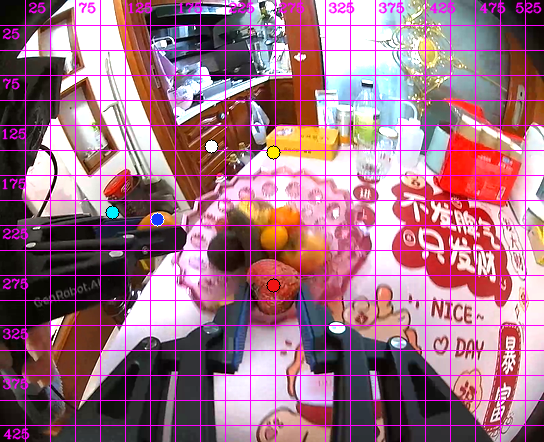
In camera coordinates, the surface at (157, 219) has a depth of 5.5 inches.
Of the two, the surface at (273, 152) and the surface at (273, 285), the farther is the surface at (273, 152).
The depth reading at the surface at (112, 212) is 43.9 inches.
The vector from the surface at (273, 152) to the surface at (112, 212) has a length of 49.0 inches.
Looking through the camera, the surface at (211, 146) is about 52.1 inches away.
